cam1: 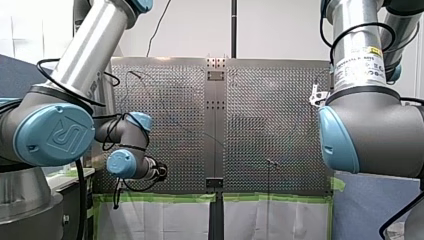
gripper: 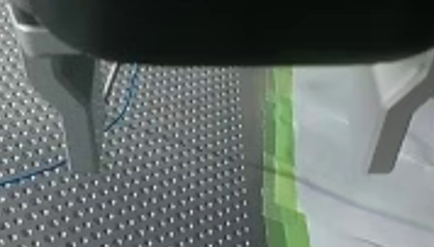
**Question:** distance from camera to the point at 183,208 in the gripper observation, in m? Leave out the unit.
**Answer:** 0.735

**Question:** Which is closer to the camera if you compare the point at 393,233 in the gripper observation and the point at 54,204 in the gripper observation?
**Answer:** point at 54,204 in the gripper observation

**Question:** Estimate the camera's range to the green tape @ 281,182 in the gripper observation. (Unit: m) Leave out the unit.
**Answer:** 0.838

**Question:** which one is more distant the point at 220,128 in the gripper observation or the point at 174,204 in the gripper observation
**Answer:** point at 220,128 in the gripper observation

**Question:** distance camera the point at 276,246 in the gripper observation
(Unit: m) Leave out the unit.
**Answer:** 0.749

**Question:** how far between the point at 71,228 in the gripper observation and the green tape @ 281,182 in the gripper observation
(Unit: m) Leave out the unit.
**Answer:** 0.276

